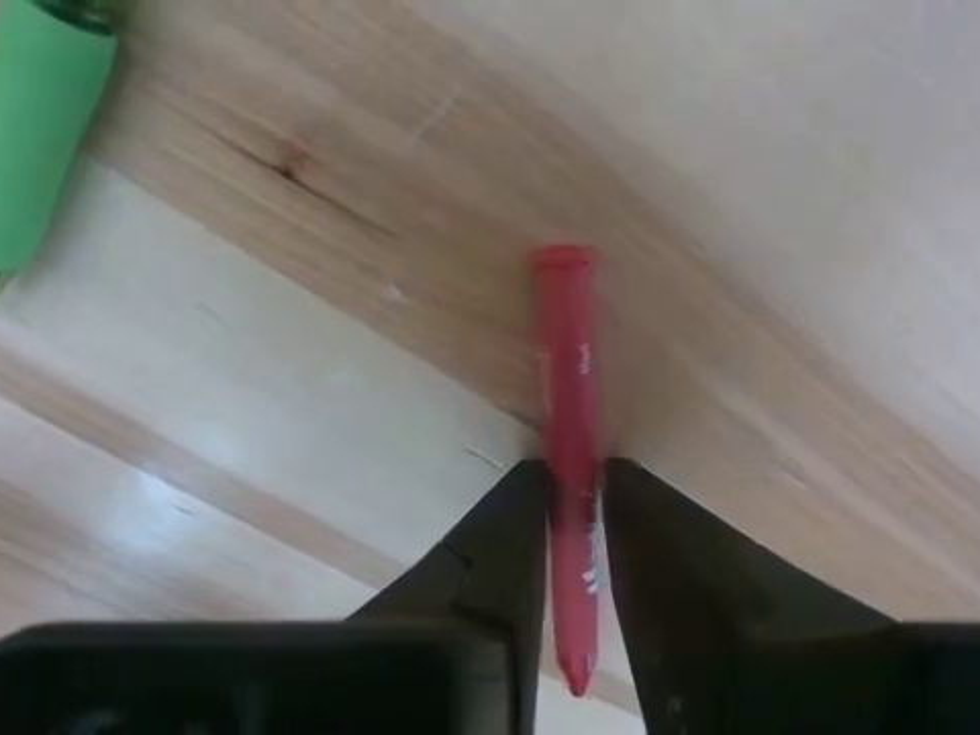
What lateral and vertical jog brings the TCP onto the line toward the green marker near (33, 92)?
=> Left: 6.7 centimetres; up: 5.9 centimetres
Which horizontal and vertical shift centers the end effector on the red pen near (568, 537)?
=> Left: 0.1 centimetres; down: 0.9 centimetres
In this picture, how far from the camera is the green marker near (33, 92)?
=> Approx. 7.7 centimetres
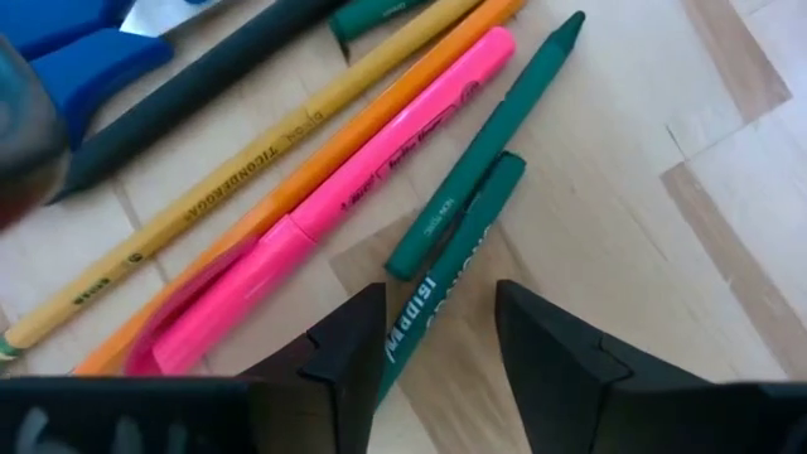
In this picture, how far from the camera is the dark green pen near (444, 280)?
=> Approx. 10.6 centimetres
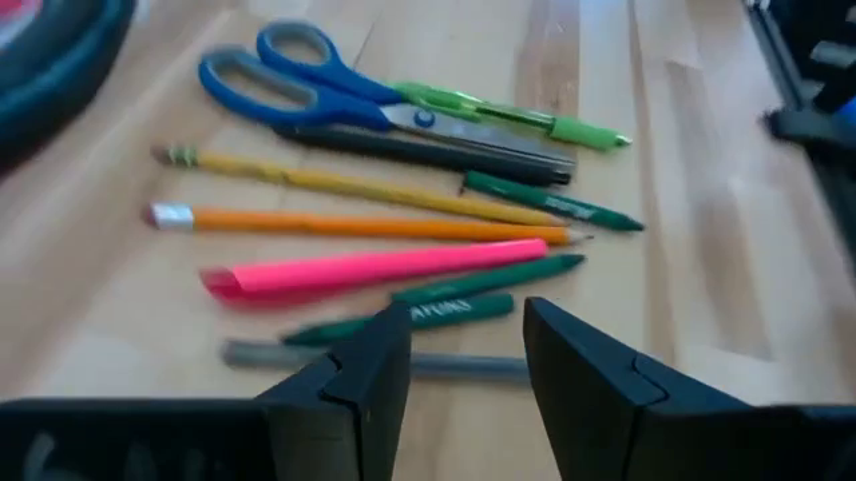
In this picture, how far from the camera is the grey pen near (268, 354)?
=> Approx. 15.1 centimetres
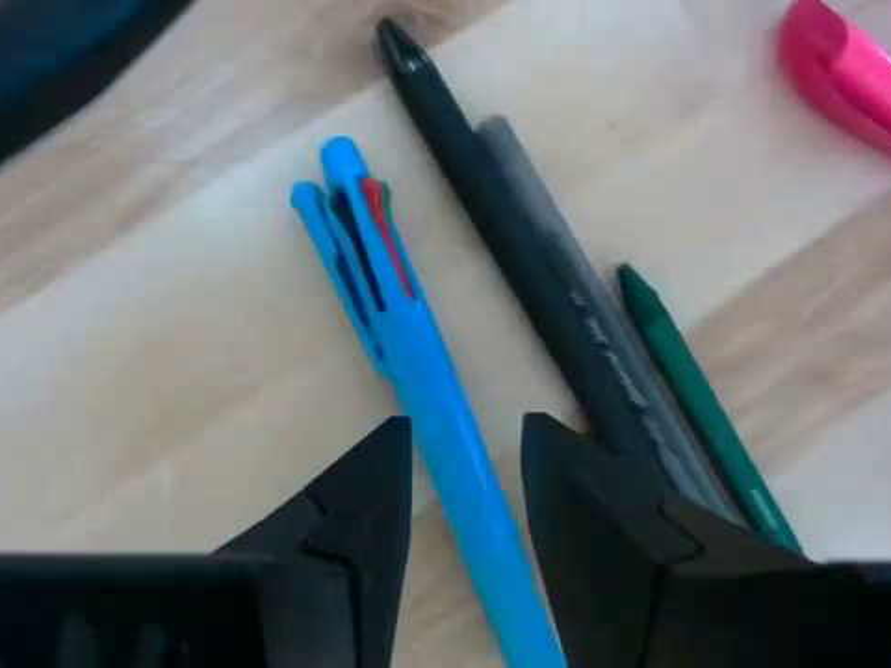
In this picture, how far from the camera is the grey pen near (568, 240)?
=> Approx. 13.9 centimetres
